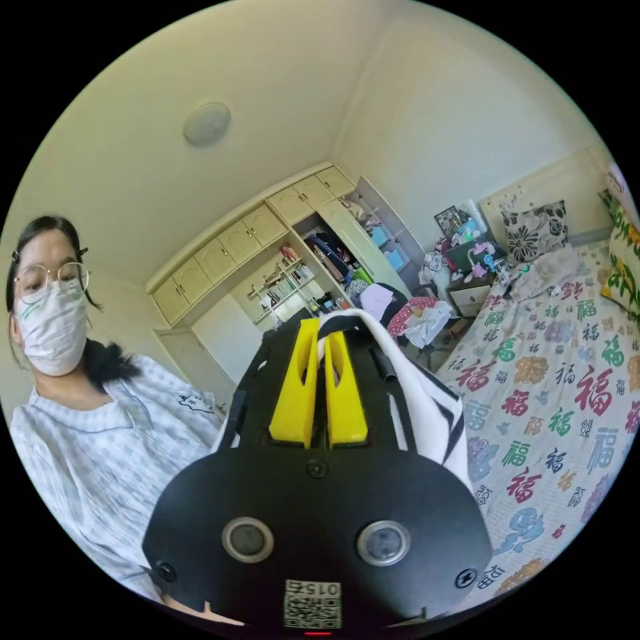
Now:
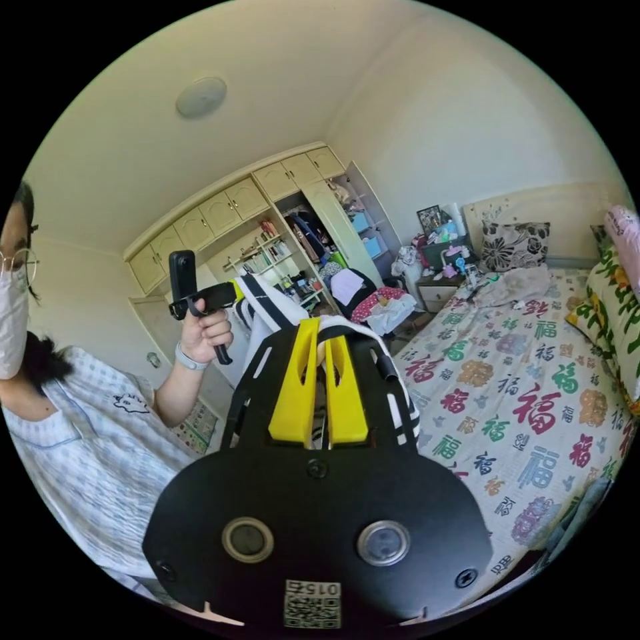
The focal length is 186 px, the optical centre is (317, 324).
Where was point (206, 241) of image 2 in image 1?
[228, 270]
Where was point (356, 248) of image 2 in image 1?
[379, 262]
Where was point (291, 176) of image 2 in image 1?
[304, 198]
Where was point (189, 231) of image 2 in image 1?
[210, 261]
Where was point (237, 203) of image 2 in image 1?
[255, 230]
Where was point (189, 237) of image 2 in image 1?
[211, 267]
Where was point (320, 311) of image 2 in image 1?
hidden
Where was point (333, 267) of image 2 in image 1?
[358, 285]
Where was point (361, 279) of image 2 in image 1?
[391, 292]
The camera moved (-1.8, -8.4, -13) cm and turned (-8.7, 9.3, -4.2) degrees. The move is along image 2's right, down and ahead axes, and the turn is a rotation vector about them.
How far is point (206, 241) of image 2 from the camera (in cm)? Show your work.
Same point in image 1: (228, 270)
Lens distortion: too large to triangulate
Depth by eye ~ 225.8 cm
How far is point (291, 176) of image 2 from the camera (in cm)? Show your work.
Same point in image 1: (304, 198)
Lens distortion: too large to triangulate
Depth by eye ~ 228.8 cm
